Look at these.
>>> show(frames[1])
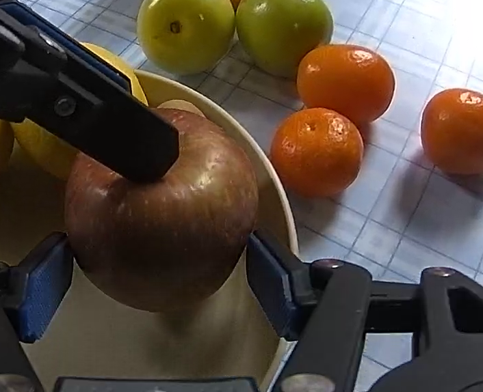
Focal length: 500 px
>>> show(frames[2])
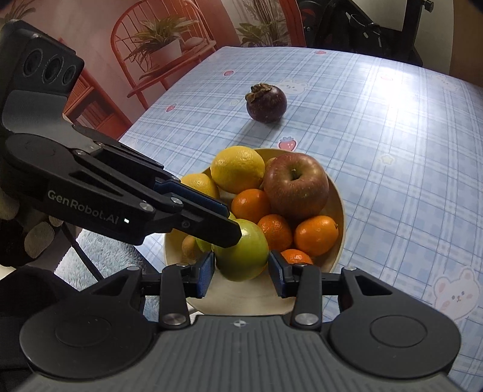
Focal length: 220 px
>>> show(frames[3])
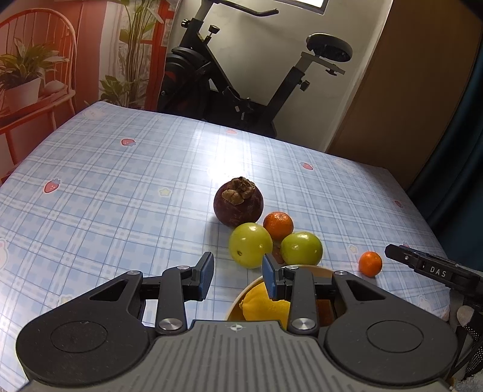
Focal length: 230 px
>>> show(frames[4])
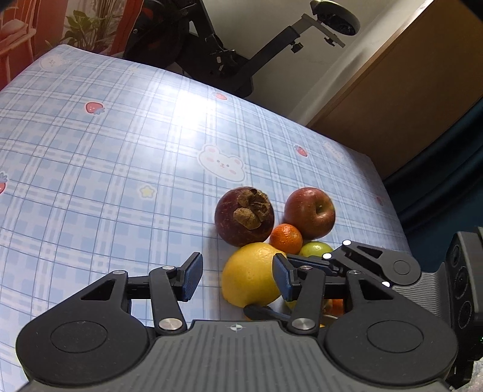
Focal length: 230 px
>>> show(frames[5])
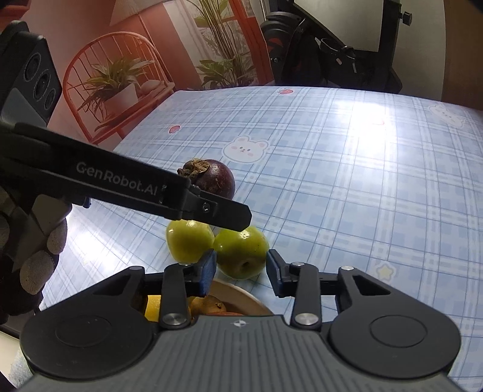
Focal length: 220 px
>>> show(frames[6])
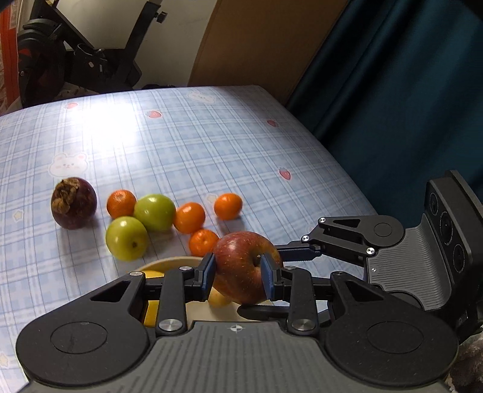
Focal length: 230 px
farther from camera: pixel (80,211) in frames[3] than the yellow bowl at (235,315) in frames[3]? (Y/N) Y
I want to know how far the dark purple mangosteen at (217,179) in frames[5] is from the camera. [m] Roughly 0.210 m
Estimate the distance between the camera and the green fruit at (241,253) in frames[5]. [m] Roughly 0.135 m
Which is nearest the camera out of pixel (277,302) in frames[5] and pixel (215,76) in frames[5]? Pixel (277,302) in frames[5]
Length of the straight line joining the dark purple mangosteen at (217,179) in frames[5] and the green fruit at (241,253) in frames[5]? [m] Roughly 0.094 m
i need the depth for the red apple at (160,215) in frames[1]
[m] Roughly 0.116 m
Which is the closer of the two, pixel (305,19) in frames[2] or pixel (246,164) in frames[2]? Pixel (246,164) in frames[2]
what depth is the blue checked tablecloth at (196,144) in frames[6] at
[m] Roughly 0.360 m
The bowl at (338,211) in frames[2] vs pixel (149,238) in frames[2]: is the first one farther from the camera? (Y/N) N
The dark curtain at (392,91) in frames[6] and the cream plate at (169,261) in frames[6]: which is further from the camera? The dark curtain
